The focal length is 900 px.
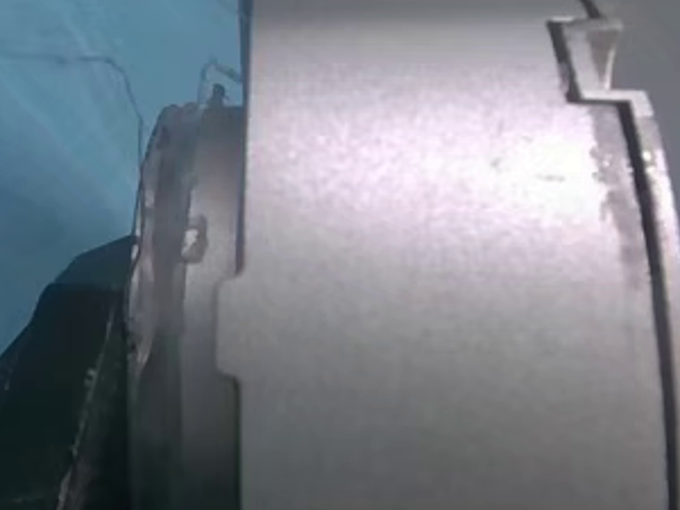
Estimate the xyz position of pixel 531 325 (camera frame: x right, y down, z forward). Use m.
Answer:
(0.013, 0.005, 0.063)

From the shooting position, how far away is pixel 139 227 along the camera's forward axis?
0.246 feet

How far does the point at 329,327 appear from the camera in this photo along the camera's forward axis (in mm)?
62

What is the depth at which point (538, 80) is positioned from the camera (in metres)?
0.071

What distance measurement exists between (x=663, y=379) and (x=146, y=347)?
0.038 meters

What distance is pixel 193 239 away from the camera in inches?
2.80

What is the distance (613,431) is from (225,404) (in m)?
0.027

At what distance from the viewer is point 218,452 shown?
0.067 m

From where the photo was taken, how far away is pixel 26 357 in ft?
0.235

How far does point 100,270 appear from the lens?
7.9 cm

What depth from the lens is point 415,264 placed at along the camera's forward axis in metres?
0.063

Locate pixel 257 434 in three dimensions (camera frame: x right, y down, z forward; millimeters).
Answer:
(-6, 12, 61)

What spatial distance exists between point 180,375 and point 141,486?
10 millimetres

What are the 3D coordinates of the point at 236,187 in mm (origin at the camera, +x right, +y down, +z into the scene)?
(-9, -6, 73)

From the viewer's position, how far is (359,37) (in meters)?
0.073
